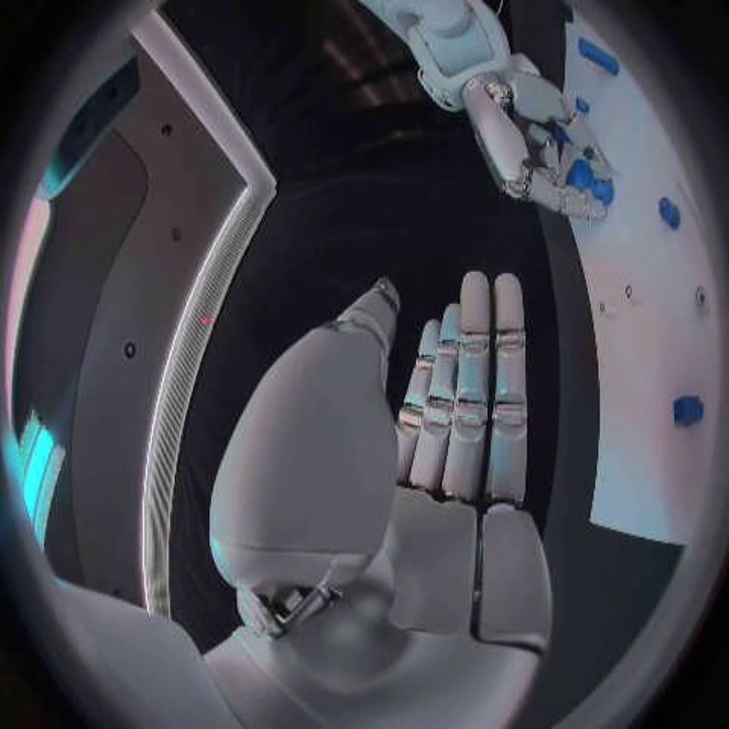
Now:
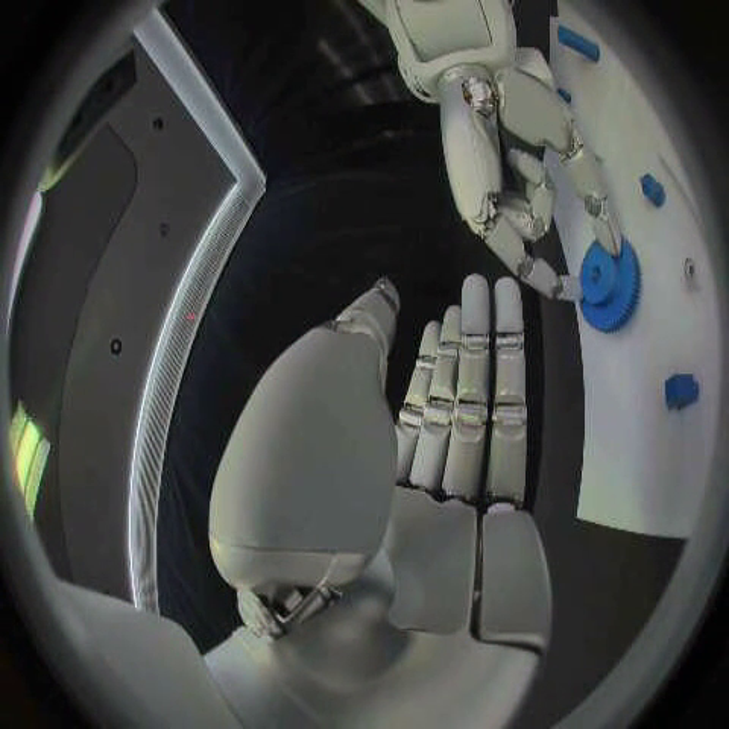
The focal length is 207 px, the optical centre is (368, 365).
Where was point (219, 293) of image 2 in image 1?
[232, 296]
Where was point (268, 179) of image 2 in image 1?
[278, 182]
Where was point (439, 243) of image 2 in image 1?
[452, 245]
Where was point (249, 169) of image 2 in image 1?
[260, 172]
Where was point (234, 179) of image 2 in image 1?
[245, 183]
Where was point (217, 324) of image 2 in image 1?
[231, 326]
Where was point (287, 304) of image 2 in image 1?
[301, 307]
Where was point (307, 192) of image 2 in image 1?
[318, 194]
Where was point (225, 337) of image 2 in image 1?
[239, 340]
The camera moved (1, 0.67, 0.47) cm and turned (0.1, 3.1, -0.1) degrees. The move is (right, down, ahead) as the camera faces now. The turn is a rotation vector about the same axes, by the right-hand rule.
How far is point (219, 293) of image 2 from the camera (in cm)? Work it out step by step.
Same point in image 1: (232, 296)
Lens distortion: too large to triangulate
Estimated depth ≈ 103.7 cm
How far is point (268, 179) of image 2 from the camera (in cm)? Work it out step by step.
Same point in image 1: (278, 182)
Lens distortion: too large to triangulate
Estimated depth ≈ 130.9 cm
